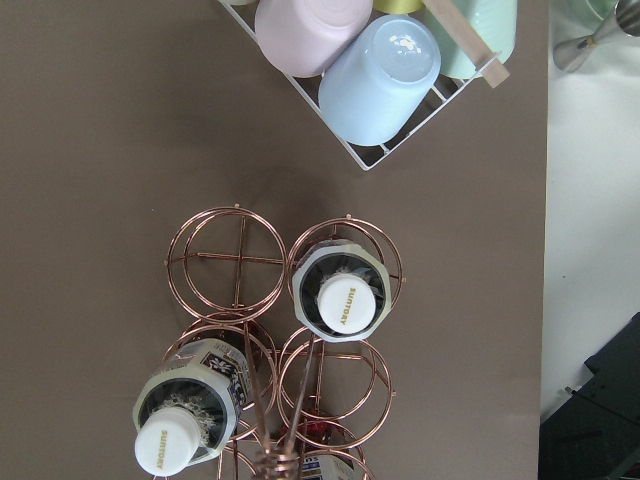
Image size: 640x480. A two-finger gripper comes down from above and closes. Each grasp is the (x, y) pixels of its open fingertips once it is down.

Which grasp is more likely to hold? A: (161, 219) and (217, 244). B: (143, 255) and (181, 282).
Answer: A

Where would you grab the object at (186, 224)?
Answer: [[171, 223], [202, 247]]

